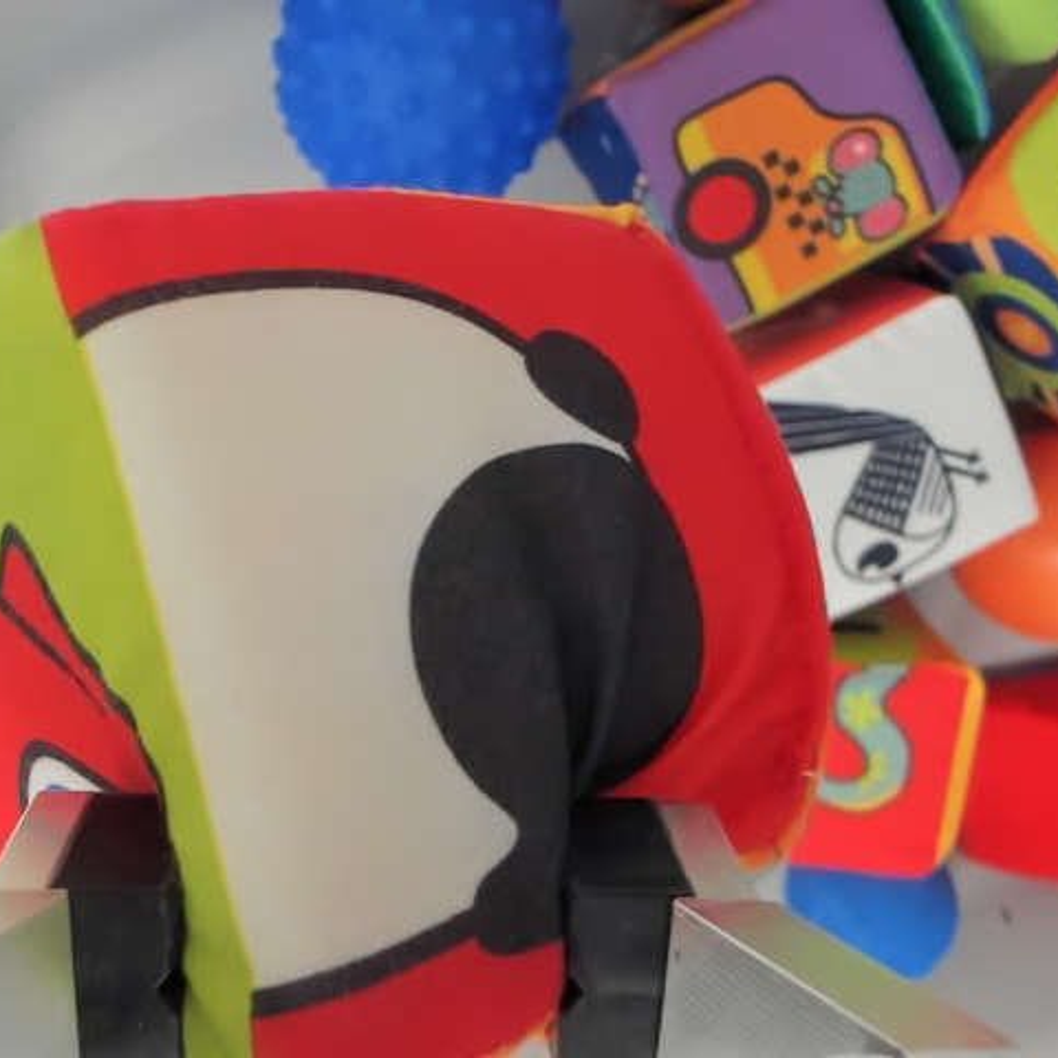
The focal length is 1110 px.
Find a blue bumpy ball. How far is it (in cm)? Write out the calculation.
Location: (404, 93)
Endpoints: (278, 96), (563, 96)
Apparent size = 563 − 278 = 285 px
True size ≈ 8.7 cm
Depth = focal length × true size ÷ apparent size = 1110 × 8.7 ÷ 285 = 33.9 cm
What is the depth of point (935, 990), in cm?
45.2
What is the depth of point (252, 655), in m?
0.10
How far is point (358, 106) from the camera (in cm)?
32.9
